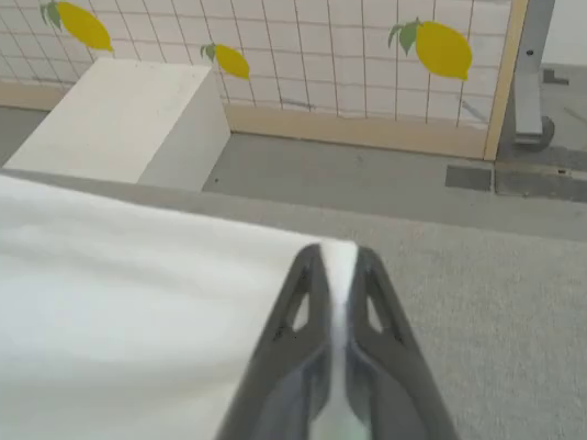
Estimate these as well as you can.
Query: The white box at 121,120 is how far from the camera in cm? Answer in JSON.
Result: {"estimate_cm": 83.7}
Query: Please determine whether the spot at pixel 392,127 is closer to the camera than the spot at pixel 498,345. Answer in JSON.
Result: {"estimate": false}
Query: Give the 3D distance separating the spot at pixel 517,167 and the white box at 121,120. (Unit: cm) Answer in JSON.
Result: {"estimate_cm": 63.1}
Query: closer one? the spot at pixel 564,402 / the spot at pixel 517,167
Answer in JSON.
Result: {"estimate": "spot at pixel 564,402"}
